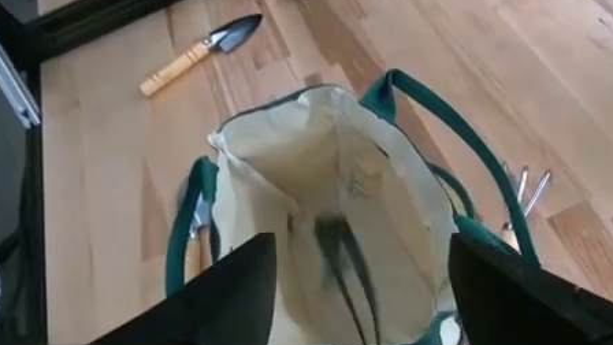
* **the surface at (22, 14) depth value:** 24 inches
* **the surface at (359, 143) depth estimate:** 13 inches
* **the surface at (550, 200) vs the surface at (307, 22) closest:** The surface at (550, 200)
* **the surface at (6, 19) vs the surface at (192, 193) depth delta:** 11 inches
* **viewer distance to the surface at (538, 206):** 14 inches
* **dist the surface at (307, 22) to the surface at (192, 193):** 13 inches
